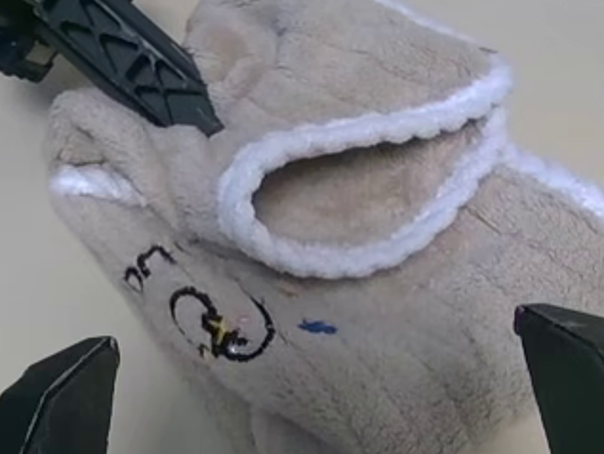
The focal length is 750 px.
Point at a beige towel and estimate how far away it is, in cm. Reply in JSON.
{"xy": [332, 256], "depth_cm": 20.7}
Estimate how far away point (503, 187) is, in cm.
22.0
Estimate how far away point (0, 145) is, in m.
0.269
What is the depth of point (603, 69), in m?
0.284
